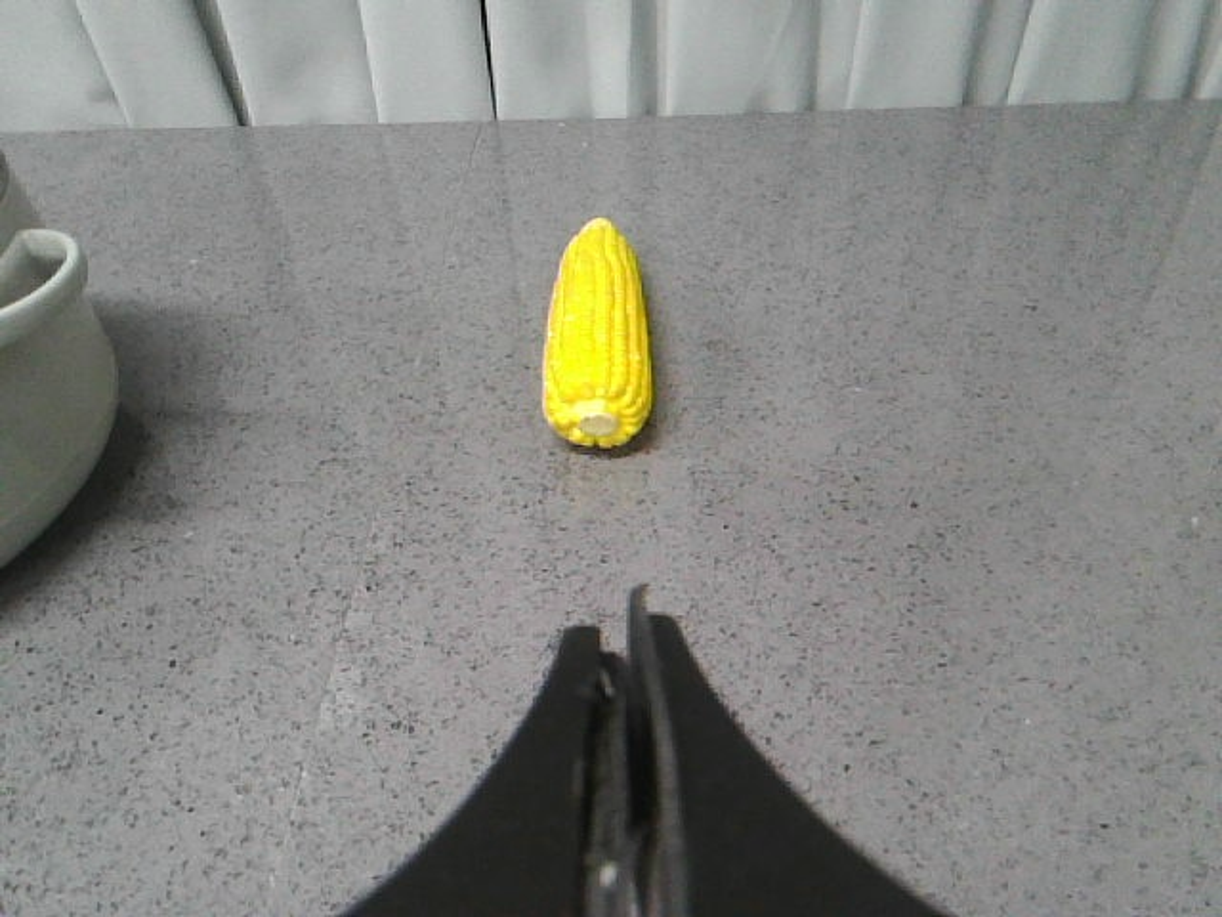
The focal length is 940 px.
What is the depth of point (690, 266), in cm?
56.3
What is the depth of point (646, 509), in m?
0.415
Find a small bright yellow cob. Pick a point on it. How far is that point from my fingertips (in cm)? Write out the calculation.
Where the fingertips would meet: pixel (628, 694), depth ≈ 11.7 cm
Small bright yellow cob: pixel (596, 352), depth ≈ 43.3 cm
Forward = object depth - fingertip depth = 43.3 - 11.7 = 31.6 cm
Right of the fingertips ≈ -0.7 cm
Down from the fingertips ≈ -7.1 cm
Straight-line distance = √(forward² + right² + down²) = √(31.6² + (-0.7)² + (-7.1)²) = 32.4 cm
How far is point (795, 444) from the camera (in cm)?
44.4
